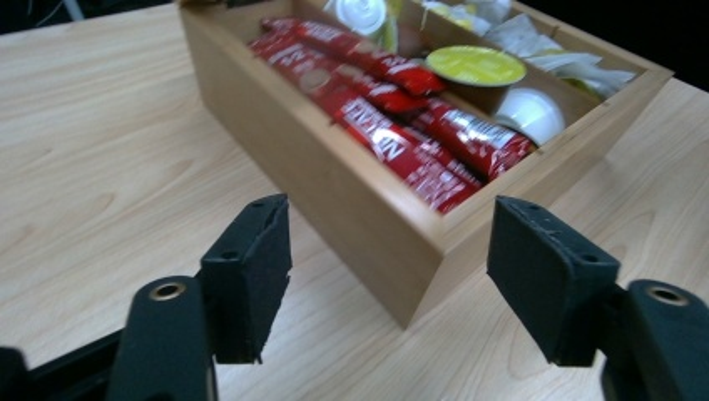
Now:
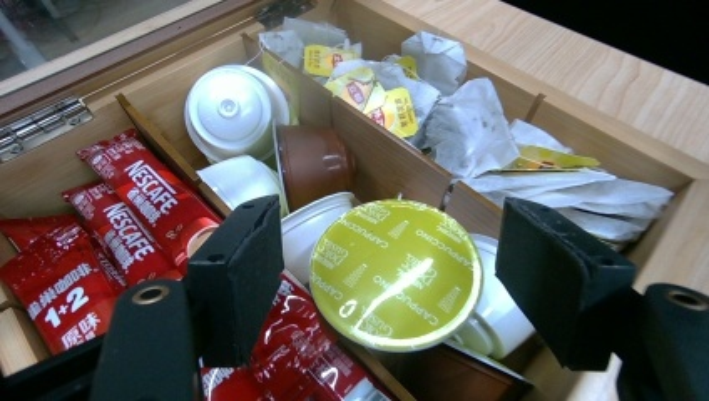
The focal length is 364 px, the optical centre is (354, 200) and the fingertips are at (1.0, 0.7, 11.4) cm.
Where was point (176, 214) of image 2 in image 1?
[341, 38]
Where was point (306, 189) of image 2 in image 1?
[409, 52]
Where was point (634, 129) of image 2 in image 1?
[615, 46]
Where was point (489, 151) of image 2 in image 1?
[523, 48]
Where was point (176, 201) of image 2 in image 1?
[339, 34]
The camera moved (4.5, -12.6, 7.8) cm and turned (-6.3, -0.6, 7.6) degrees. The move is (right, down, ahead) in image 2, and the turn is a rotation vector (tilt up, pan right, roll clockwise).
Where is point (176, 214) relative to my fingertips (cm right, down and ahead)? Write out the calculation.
Match in image 1: (341, 38)
Lens distortion: small
Corrected for the turn = (341, 38) rotated by (6.3, 0.6, -7.6) degrees = (319, -9)
Parallax in y = -9 - 214 = -223 px
Pixels from centre = -9 - 200 = -209 px
Depth = (focal length * move down - pixels from centre * move ahead) / parallax = (364 * (-12.6) - (-209) * 7.8) / (-223) = (-4586.4 - (-1630.2)) / (-223) = -2956.2 / (-223) = 13.3 cm
Right of the camera = (x - centre x) * depth / focal length = (176 - 354) * 13.3 / 364 = -6.5 cm
Down from the camera = (y - centre y) * depth / focal length = (214 - 200) * 13.3 / 364 = 0.5 cm
From the fingertips = (right, down, depth) - fingertips = (-6.5, 0.5, 13.3) - (1.0, 0.7, 11.4) = (-7.5, -0.2, 1.9) cm
Between the fingers? no
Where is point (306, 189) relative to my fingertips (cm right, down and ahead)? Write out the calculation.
Match in image 1: (409, 52)
Lens distortion: small
Corrected for the turn = (409, 52) rotated by (6.3, 0.6, -7.6) degrees = (392, -4)
Parallax in y = -4 - 189 = -193 px
Pixels from centre = -4 - 200 = -204 px
Depth = (focal length * move down - pixels from centre * move ahead) / parallax = (364 * (-12.6) - (-204) * 7.8) / (-193) = (-4586.4 - (-1591.2)) / (-193) = -2995.2 / (-193) = 15.5 cm
Right of the camera = (x - centre x) * depth / focal length = (306 - 354) * 15.5 / 364 = -2.0 cm
Down from the camera = (y - centre y) * depth / focal length = (189 - 200) * 15.5 / 364 = -0.5 cm
From the fingertips = (right, down, depth) - fingertips = (-2.0, -0.5, 15.5) - (1.0, 0.7, 11.4) = (-3.0, -1.2, 4.1) cm
Between the fingers? no
